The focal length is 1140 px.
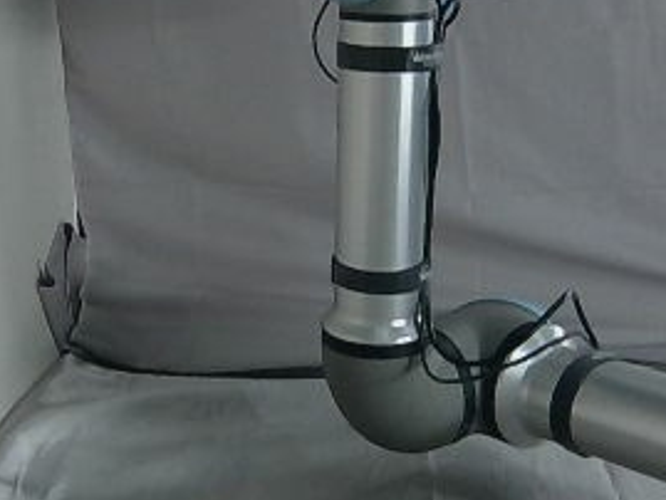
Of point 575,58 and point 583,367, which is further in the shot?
point 575,58

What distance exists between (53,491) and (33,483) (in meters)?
0.020

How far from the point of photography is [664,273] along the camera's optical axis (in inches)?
55.85

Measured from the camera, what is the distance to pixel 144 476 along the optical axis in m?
1.130

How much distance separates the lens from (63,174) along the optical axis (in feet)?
4.573

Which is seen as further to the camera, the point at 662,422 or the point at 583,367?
the point at 583,367

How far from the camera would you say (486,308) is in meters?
1.089

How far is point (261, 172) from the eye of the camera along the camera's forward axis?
4.645ft

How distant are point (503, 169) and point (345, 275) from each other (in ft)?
1.603

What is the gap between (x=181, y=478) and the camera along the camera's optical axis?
1135 mm

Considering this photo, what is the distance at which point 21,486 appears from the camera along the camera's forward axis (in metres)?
1.065

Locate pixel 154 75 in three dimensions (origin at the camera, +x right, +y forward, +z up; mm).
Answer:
(-220, 1397, 215)

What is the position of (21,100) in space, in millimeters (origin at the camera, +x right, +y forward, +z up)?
(-345, 1240, 166)

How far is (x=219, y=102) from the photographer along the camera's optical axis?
139.6 cm

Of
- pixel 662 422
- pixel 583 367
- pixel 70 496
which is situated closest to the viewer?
pixel 662 422

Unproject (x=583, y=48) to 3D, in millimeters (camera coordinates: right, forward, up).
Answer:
(287, 1353, 233)

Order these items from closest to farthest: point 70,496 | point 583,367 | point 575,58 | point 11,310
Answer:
point 583,367, point 70,496, point 11,310, point 575,58

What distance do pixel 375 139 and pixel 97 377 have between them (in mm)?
577

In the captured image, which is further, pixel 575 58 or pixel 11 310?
pixel 575 58

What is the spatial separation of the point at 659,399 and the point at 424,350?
0.189 m

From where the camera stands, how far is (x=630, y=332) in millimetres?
1439

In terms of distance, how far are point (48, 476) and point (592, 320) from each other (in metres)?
0.698

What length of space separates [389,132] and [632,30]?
55.3cm
